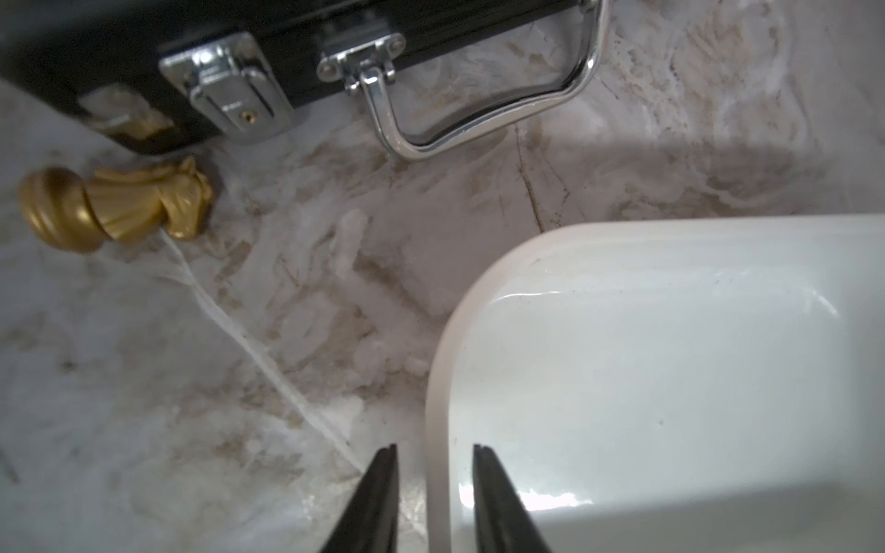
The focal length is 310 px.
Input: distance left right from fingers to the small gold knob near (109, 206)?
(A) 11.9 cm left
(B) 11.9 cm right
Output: (A)
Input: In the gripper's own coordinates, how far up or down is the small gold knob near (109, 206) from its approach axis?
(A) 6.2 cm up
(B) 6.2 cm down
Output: (A)
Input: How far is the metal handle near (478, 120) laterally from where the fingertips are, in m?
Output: 0.020 m right.
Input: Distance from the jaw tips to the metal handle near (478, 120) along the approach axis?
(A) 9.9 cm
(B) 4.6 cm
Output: (A)
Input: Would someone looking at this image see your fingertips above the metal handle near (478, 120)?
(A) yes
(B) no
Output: (B)
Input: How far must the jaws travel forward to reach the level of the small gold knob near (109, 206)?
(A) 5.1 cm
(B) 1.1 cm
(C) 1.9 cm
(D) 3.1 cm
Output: (A)
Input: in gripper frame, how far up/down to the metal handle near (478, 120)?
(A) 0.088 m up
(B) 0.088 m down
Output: (A)
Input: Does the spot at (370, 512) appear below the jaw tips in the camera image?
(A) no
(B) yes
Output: (B)
